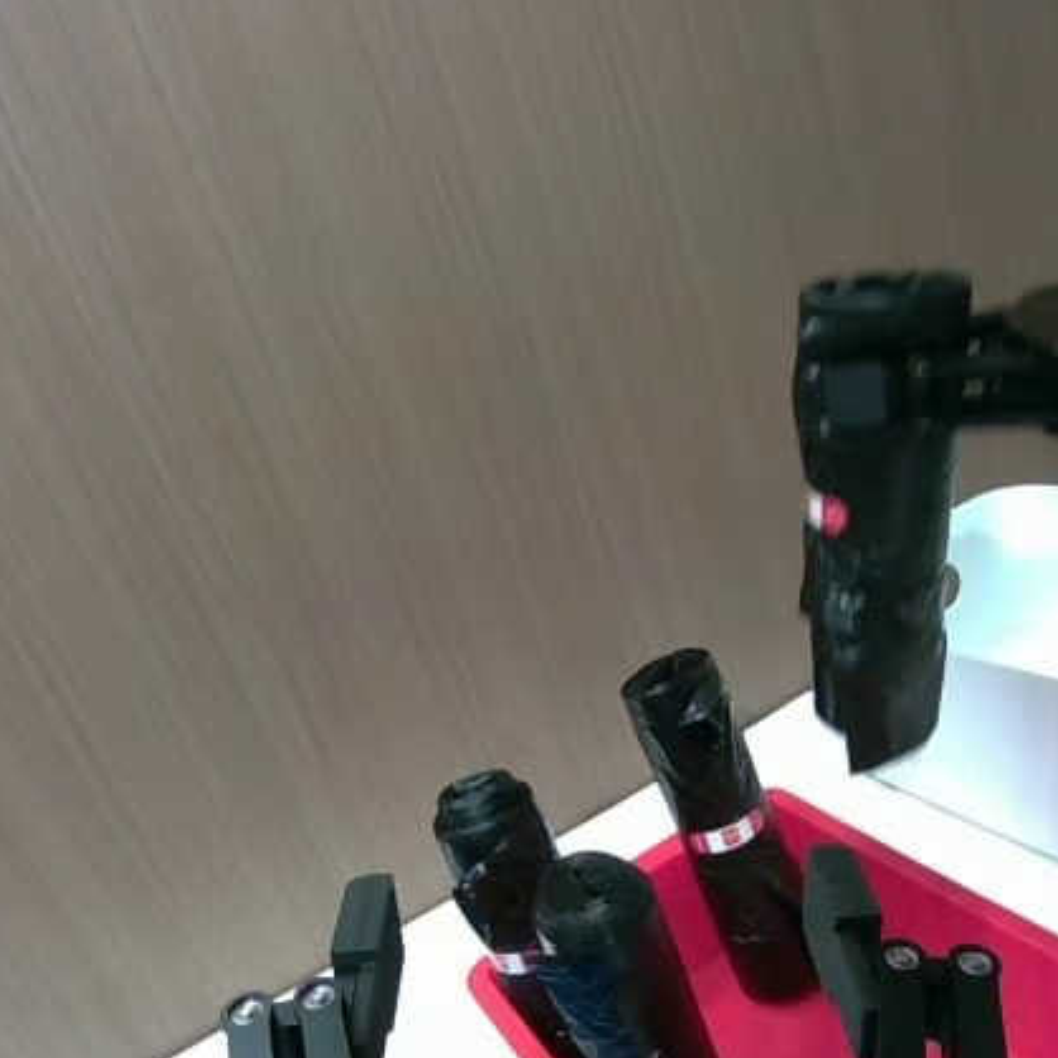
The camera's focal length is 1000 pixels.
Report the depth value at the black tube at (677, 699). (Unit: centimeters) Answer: about 41.0 cm
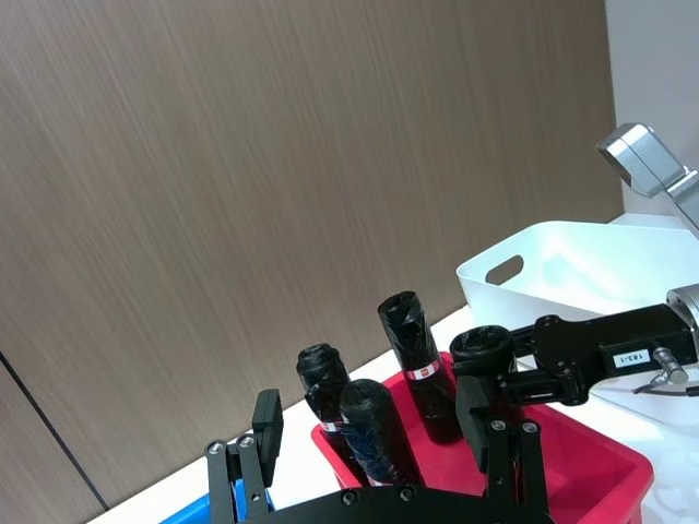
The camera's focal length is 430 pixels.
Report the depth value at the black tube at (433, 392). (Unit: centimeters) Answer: about 42.5 cm
